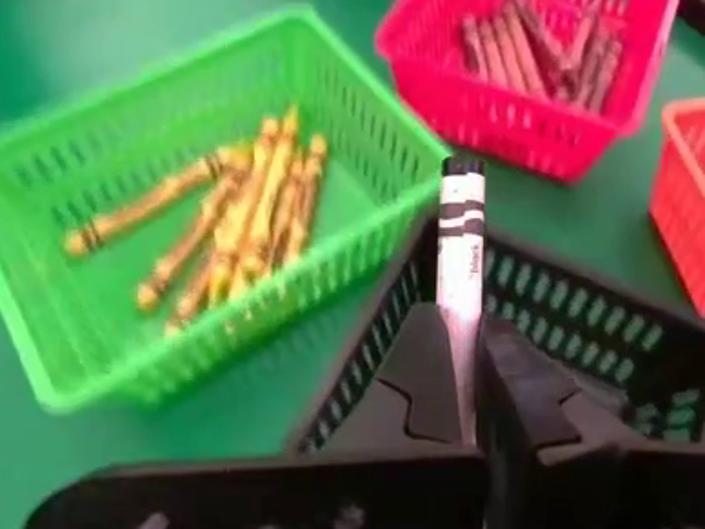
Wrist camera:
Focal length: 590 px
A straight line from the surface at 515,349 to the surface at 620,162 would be 230 mm long.
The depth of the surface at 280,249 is 253 mm.
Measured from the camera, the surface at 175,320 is 239 mm away.
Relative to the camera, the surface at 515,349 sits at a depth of 87 mm.
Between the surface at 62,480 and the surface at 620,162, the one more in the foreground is the surface at 62,480.
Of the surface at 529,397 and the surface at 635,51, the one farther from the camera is the surface at 635,51.
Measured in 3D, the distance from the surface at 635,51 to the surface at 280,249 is 205 mm.
